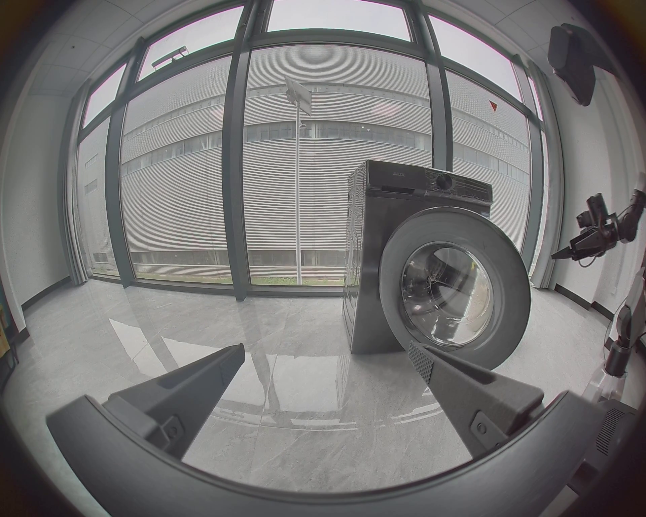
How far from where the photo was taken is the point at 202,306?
111.7 centimetres

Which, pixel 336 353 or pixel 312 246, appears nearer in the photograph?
pixel 336 353

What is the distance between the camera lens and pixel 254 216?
1.22 meters

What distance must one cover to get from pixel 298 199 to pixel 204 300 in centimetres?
108.0

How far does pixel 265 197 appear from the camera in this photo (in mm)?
1174

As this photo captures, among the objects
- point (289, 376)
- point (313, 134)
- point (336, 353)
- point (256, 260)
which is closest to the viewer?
point (289, 376)

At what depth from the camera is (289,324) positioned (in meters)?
1.01

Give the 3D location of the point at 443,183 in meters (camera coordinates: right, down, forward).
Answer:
(0.439, -0.271, 0.523)

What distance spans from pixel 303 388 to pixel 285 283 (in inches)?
34.34

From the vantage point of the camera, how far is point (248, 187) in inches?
45.14

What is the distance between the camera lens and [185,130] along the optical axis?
3.061 ft

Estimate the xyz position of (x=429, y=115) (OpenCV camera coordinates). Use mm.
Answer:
(841, -1124, 982)

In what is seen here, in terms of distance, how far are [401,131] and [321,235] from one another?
99.2cm

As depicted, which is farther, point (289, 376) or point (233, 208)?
point (233, 208)

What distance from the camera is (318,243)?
1294 mm

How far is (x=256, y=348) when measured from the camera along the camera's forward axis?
80.4 centimetres

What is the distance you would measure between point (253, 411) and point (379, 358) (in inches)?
23.32

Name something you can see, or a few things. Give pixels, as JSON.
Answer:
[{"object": "small screw", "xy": [479, 425]}]
